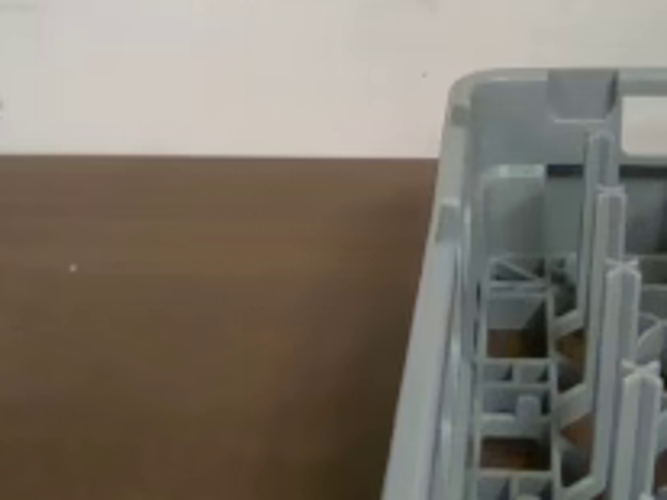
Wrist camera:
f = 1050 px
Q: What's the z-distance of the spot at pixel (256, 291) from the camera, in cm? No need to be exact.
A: Approximately 50 cm
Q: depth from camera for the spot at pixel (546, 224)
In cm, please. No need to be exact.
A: Approximately 47 cm
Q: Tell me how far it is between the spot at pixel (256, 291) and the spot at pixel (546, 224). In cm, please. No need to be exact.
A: Approximately 14 cm
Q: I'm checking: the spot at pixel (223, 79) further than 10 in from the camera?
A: Yes
